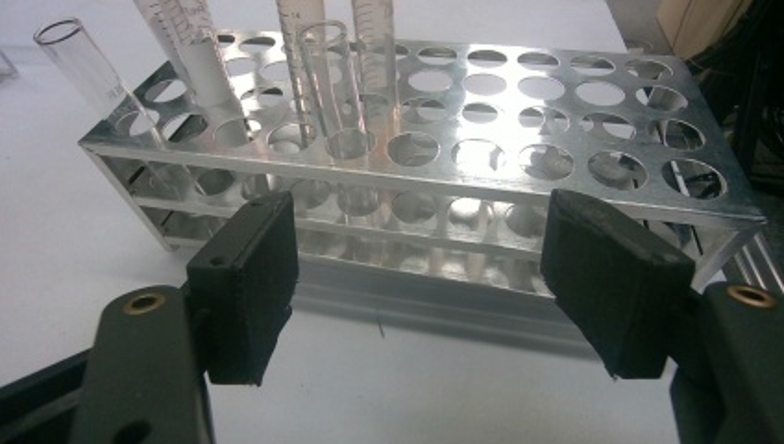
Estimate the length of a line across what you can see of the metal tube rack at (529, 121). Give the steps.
Real size ≈ 24.0 cm
Edges: (80, 141), (746, 184)
Size in the image = sqrt((746 - 80)^2 + (184 - 141)^2) = 667 px
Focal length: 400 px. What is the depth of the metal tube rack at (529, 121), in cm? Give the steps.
Distance = focal length * real size / size in the image = 400 * 24.0 / 667 = 14.4 cm
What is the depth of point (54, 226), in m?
0.228
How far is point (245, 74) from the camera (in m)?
0.186
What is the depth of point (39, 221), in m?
0.232
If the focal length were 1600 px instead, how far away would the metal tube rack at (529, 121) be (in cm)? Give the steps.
Distance = focal length * real size / size in the image = 1600 * 24.0 / 667 = 57.6 cm
